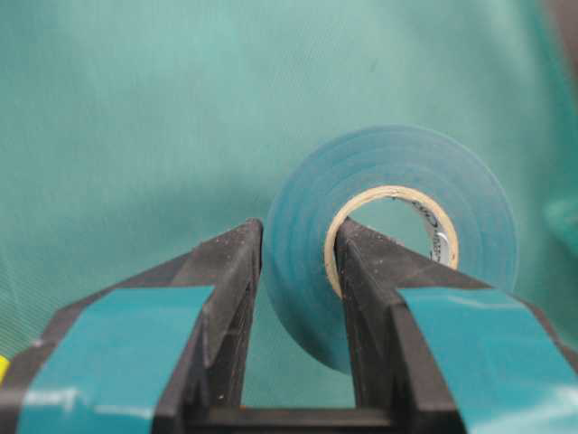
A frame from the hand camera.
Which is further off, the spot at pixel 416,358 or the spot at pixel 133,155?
the spot at pixel 133,155

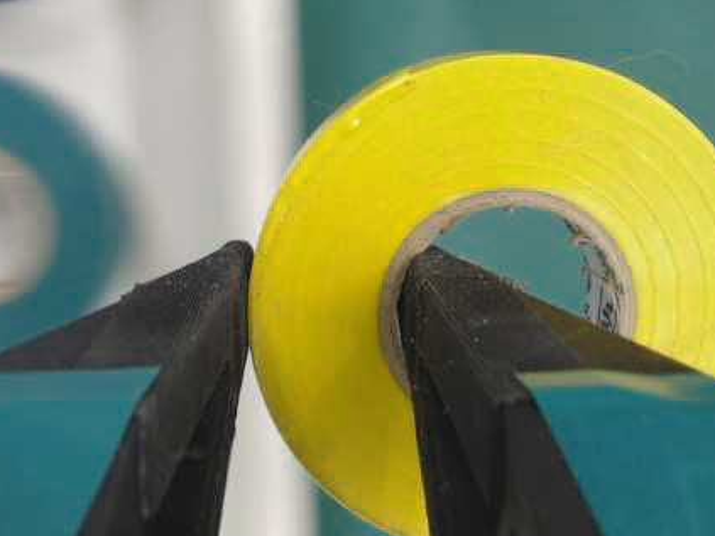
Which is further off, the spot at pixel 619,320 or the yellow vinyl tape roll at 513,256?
the yellow vinyl tape roll at 513,256

